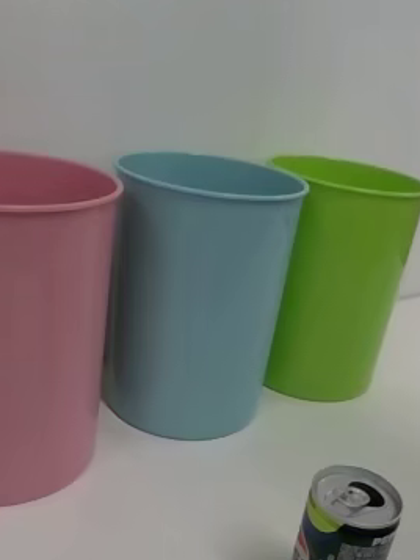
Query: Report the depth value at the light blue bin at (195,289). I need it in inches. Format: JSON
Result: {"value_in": 19}
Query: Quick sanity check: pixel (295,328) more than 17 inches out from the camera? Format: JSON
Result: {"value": true}
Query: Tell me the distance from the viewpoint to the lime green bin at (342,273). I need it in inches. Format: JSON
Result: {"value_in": 23}
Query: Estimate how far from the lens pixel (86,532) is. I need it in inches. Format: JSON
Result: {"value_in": 17}
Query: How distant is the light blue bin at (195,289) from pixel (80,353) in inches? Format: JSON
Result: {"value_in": 4}
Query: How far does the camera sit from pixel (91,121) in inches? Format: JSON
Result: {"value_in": 22}
